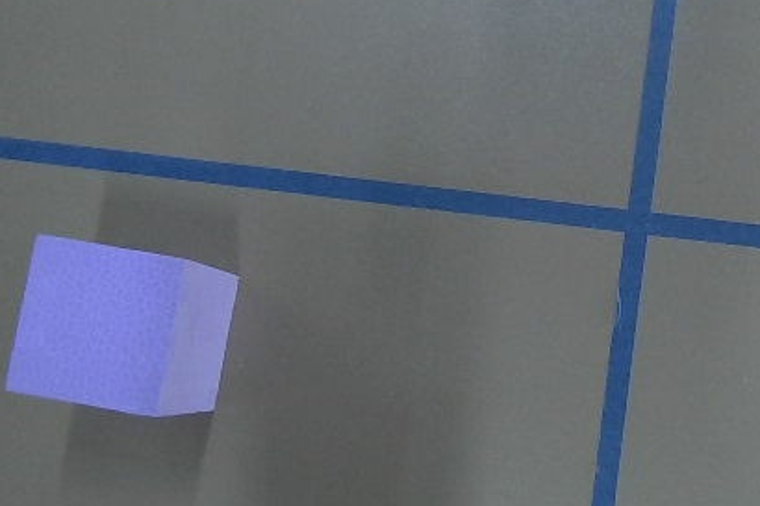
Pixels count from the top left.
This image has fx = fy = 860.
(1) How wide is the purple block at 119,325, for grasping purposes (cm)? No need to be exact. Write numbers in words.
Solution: Eight centimetres
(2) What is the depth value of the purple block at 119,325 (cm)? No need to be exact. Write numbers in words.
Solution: Thirty-two centimetres
